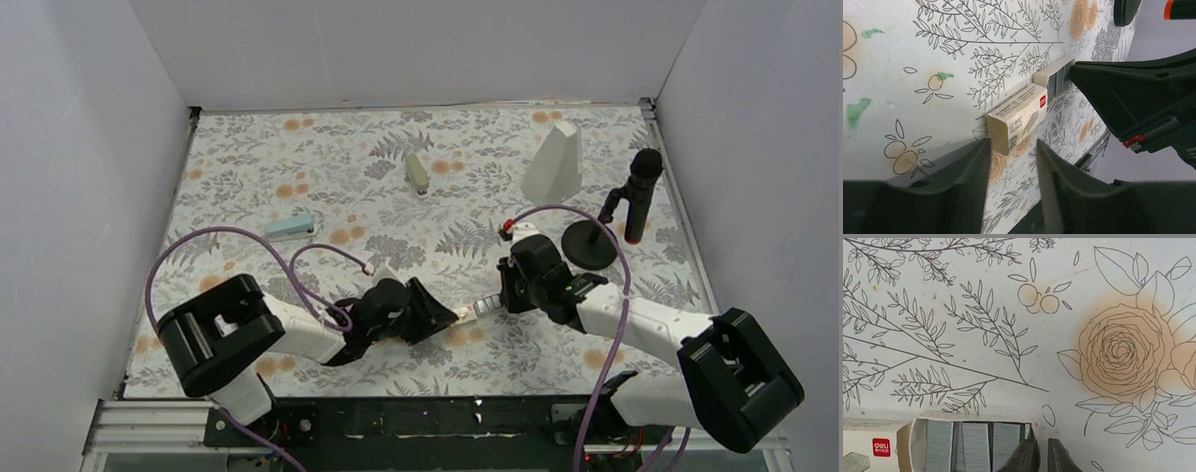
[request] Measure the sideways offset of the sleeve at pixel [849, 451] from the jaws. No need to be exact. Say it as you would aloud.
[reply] left: nine centimetres
